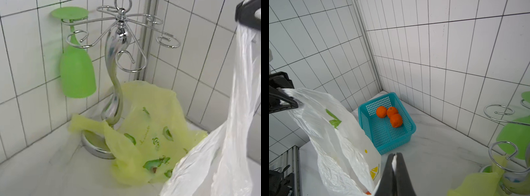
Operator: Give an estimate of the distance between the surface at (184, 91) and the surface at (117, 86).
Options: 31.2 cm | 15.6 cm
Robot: 31.2 cm
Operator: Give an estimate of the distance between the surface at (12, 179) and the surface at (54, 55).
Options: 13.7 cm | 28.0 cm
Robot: 28.0 cm
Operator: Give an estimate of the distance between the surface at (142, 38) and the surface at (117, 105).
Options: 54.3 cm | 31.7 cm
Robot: 31.7 cm
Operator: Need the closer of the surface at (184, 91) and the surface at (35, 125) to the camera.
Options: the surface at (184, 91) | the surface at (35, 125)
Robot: the surface at (35, 125)
